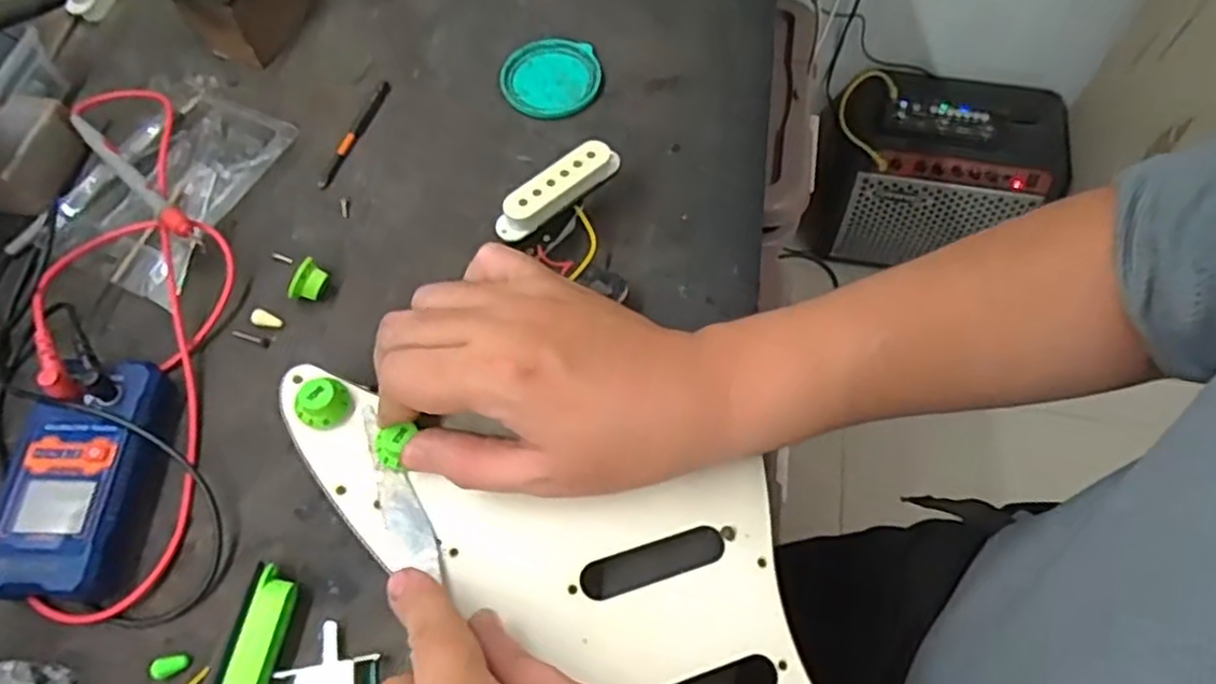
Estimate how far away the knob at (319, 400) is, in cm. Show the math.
Edges: (293, 403), (353, 403)
Real span ≈ 2.8 cm
Span in the image = 353 − 293 = 60 px
Focal length ≈ 750 px
Depth = focal length × real span ÷ span in the image = 750 × 2.8 ÷ 60 = 35.0 cm
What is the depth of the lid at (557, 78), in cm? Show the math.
Edges: (499, 77), (603, 77)
Real span ≈ 6.8 cm
Span in the image = 603 − 499 = 104 px
Depth = focal length × real span ÷ span in the image = 750 × 6.8 ÷ 104 = 49.0 cm
